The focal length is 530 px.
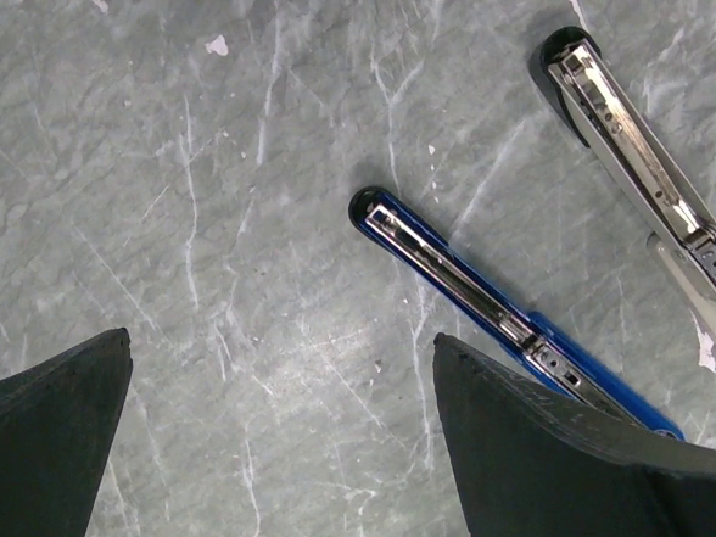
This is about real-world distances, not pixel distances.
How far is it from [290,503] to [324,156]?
257 mm

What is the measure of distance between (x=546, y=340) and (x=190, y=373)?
23.2 centimetres

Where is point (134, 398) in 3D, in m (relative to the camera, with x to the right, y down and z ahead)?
(-0.160, 0.093, 0.358)

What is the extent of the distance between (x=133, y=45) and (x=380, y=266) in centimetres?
19.6

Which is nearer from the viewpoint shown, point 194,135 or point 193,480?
point 194,135

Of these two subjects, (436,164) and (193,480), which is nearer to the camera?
(436,164)

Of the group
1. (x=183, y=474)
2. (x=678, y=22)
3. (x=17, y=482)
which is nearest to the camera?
(x=17, y=482)

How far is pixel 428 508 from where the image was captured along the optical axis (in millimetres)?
395

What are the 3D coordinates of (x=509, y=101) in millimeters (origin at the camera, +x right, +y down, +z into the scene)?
(85, -95, 312)

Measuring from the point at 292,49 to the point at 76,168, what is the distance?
151mm

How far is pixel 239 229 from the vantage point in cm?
32.6

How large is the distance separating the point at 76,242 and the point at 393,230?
20.3 cm

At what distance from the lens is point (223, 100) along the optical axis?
0.994 ft

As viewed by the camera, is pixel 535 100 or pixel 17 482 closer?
pixel 17 482

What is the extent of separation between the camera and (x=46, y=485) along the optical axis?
0.309 feet

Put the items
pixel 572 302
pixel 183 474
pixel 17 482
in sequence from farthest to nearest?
pixel 183 474
pixel 572 302
pixel 17 482

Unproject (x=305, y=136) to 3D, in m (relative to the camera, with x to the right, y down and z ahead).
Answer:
(-0.032, -0.078, 0.312)

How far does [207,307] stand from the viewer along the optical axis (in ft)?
1.116

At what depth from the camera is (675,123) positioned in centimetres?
32.1

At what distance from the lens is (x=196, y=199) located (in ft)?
1.046

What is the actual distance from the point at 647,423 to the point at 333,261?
235 mm

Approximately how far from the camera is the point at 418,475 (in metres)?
0.386

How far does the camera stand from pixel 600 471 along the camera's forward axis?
7.0 centimetres
